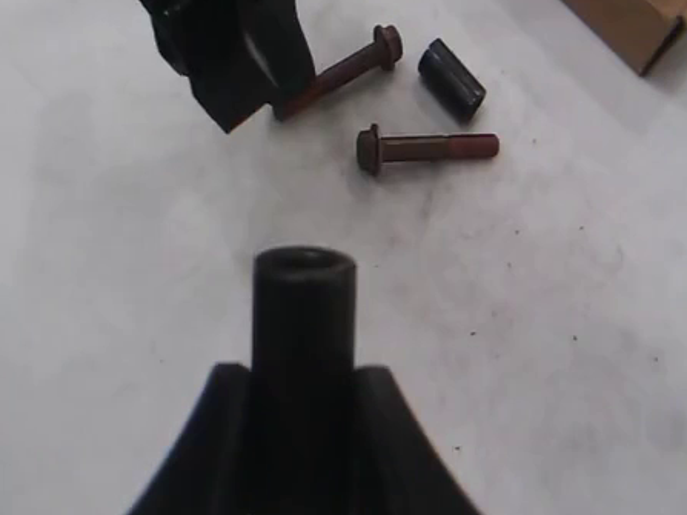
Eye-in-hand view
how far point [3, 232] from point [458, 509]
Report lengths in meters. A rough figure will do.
0.29 m.
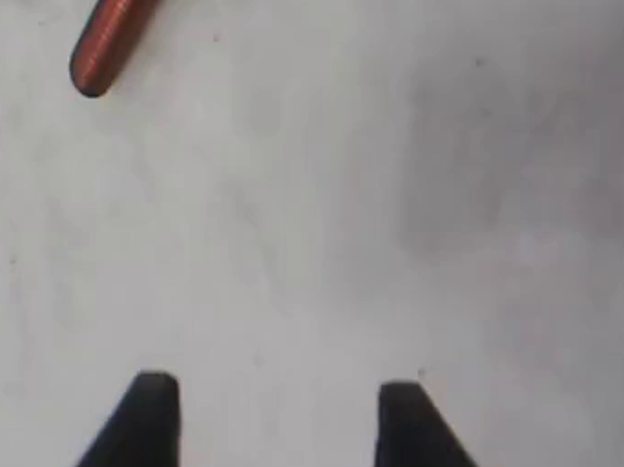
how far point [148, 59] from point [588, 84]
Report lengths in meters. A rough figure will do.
0.08 m.
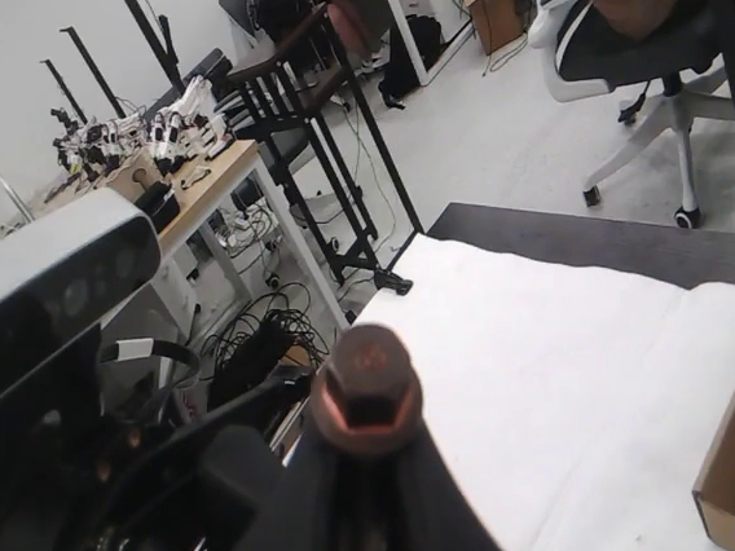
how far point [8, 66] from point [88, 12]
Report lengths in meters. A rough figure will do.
0.46 m.
